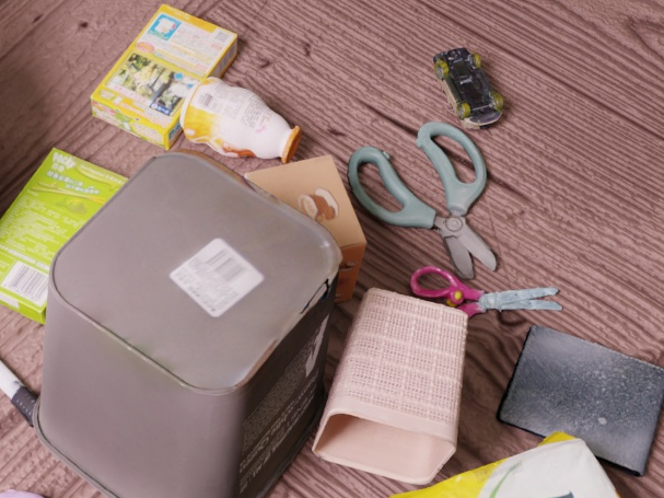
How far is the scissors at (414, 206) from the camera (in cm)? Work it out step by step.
Opposite edges: (459, 129), (460, 276)
Real size across the view ≈ 13.4 cm
Apparent size = √((460 - 459)² + (276 - 129)²) = 147 px
Focal length ≈ 1000 px
Depth = focal length · real size / apparent size = 1000 · 13.4 / 147 = 91.2 cm
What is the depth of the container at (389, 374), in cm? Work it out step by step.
Opposite edges: (424, 300), (373, 474)
Real size across the view ≈ 13.3 cm
Apparent size = √((424 - 373)² + (474 - 300)²) = 181 px
Depth = focal length · real size / apparent size = 1000 · 13.3 / 181 = 73.5 cm
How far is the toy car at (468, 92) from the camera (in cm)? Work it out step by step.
Opposite edges: (449, 50), (488, 126)
Real size across the view ≈ 8.2 cm
Apparent size = √((488 - 449)² + (126 - 50)²) = 85 px
Depth = focal length · real size / apparent size = 1000 · 8.2 / 85 = 96.5 cm
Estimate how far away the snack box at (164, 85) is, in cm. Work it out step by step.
Opposite edges: (203, 19), (123, 130)
Real size across the view ≈ 13.3 cm
Apparent size = √((203 - 123)² + (130 - 19)²) = 137 px
Depth = focal length · real size / apparent size = 1000 · 13.3 / 137 = 97.1 cm
